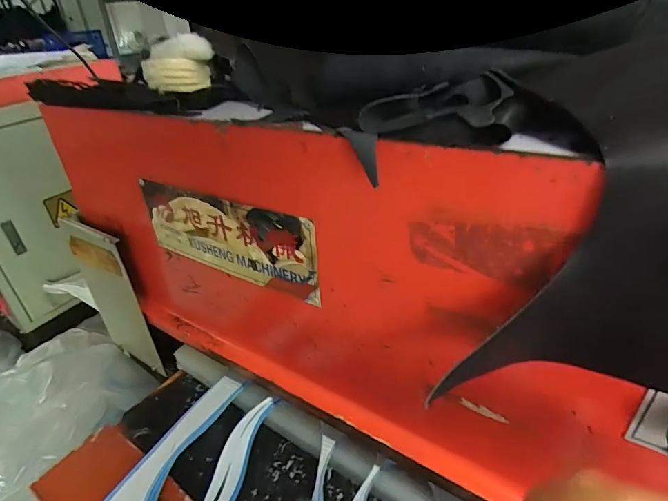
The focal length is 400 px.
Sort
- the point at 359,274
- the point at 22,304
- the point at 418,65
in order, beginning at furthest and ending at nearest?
1. the point at 22,304
2. the point at 359,274
3. the point at 418,65

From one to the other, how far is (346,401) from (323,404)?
0.091ft

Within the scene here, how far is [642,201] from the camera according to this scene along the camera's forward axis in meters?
0.23

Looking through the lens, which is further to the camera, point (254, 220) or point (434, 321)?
point (254, 220)

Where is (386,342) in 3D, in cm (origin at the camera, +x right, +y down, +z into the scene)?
(5.1, 9.2, 40.1)

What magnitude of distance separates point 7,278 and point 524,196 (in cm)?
115.0

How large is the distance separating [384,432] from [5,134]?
1.01 m

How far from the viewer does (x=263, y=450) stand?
54.4 cm

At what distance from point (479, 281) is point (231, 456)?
1.277 ft

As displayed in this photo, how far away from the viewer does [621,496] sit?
0.766ft

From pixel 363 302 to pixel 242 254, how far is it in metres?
0.15

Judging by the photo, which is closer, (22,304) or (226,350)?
(226,350)

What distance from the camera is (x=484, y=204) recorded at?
27.9 centimetres

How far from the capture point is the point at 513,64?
1.075ft

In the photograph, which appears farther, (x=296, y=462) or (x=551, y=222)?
(x=296, y=462)

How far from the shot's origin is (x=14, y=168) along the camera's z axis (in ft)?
2.94

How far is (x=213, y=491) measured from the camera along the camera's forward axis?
1.554ft

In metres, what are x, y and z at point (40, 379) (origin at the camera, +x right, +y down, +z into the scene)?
(-0.537, 0.237, 0.692)

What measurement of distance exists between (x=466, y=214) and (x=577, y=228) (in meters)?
0.07

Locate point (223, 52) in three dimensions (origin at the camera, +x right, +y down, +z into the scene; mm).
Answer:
(-148, -264, 522)

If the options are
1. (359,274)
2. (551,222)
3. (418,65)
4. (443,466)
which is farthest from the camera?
(443,466)

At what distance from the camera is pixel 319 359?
1.843 feet

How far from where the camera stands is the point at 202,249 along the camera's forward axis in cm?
50.0
